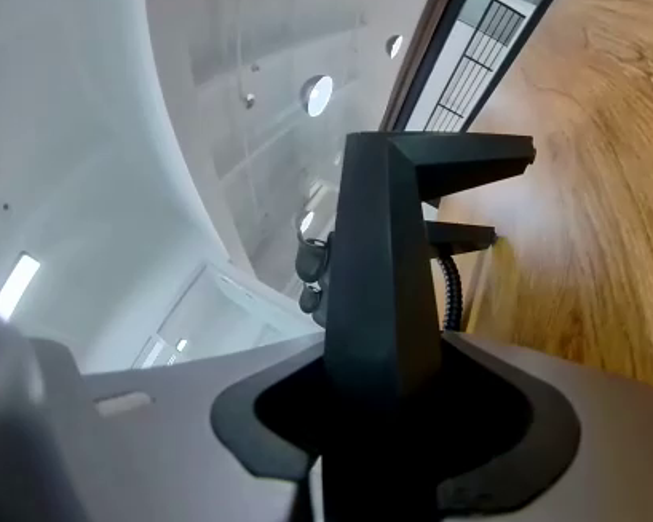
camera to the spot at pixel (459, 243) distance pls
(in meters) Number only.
0.158

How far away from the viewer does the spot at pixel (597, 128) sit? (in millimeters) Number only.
80

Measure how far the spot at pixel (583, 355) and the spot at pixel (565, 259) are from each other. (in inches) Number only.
2.3

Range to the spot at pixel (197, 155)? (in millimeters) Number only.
1667

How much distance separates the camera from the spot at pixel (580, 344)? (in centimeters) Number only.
7.2

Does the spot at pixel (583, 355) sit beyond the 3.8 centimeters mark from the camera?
yes

